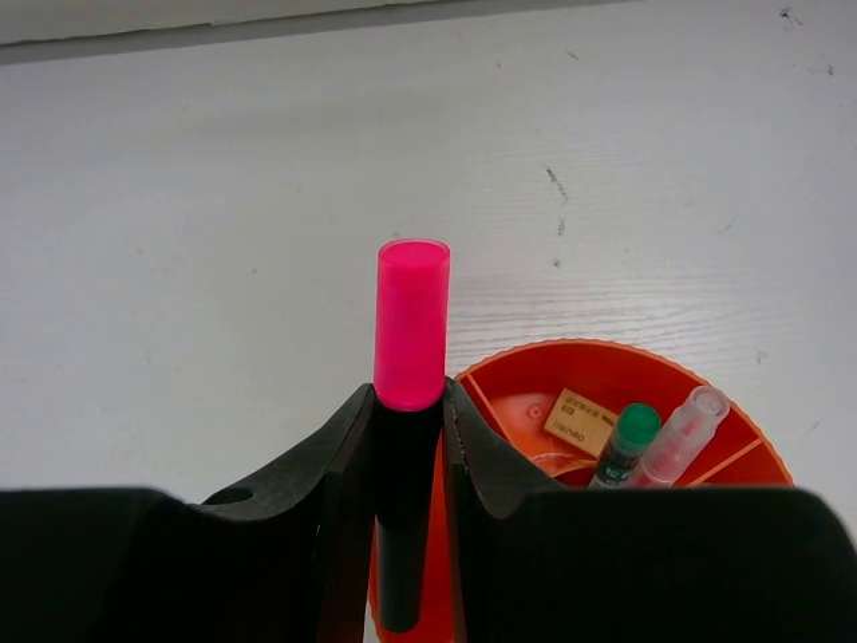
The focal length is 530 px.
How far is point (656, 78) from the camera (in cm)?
31.8
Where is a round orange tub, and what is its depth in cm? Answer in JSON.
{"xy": [513, 387], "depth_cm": 25.2}
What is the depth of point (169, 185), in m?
0.330
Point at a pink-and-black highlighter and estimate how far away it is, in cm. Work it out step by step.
Location: (411, 264)
Endpoints: (379, 434), (436, 437)
Apparent size = sqrt((436 - 379)^2 + (437 - 434)^2) = 57 px
Actual size: about 1.1 cm
Distance from the camera = focal length * actual size / apparent size = 530 * 1.1 / 57 = 10.2 cm
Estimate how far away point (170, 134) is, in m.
0.338
